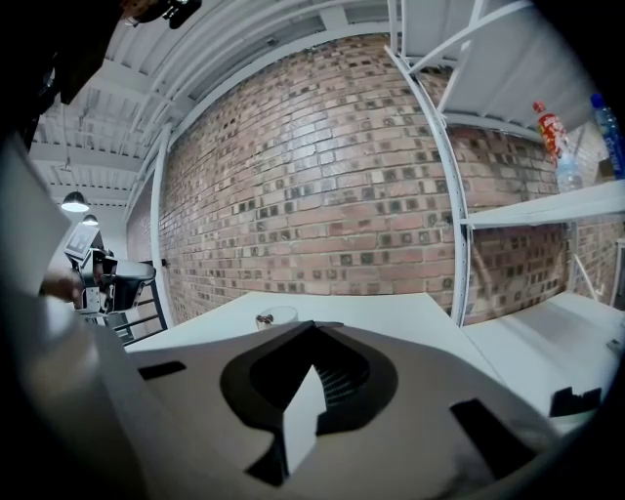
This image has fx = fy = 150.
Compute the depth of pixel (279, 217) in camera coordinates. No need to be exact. That's 662 millimetres.
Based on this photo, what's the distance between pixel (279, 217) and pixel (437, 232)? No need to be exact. Close to 653 millimetres.
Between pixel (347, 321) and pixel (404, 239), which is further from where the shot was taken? The more distant is pixel (404, 239).
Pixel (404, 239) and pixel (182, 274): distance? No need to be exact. Best guess: 1693 millimetres.
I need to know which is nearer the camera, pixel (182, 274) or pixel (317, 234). Pixel (317, 234), I think.
